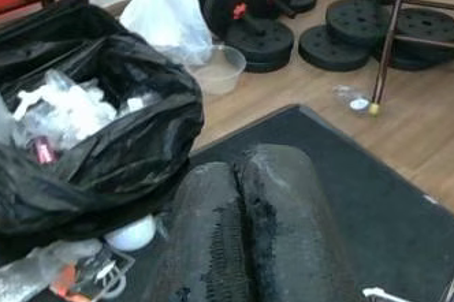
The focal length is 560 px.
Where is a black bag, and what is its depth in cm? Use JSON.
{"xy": [116, 176], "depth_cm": 101.5}
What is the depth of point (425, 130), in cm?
137.6
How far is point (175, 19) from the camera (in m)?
1.537
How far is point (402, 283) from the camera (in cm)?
102.1
